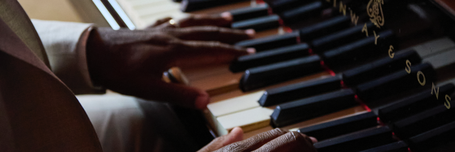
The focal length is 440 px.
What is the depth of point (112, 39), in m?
0.460
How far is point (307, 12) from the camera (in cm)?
46.8
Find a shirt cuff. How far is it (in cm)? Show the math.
Location: (68, 53)
Opposite edges: (52, 21), (87, 93)
Size in pixels = √((87 − 52)² + (93 − 21)²) = 80 px
Actual size ≈ 8.4 cm
Depth = focal length × actual size ÷ size in pixels = 440 × 8.4 ÷ 80 = 46.2 cm
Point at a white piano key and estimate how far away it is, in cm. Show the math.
Location: (235, 104)
Opposite edges: (210, 111), (263, 93)
Size in pixels = √((263 − 210)² + (111 − 93)²) = 56 px
Actual size ≈ 5.2 cm
Depth = focal length × actual size ÷ size in pixels = 440 × 5.2 ÷ 56 = 40.9 cm
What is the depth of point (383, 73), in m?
0.372
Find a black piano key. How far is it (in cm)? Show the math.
Location: (312, 107)
Opposite edges: (270, 119), (354, 95)
Size in pixels = √((354 − 270)² + (119 − 95)²) = 87 px
Actual size ≈ 7.7 cm
Depth = focal length × actual size ÷ size in pixels = 440 × 7.7 ÷ 87 = 38.9 cm
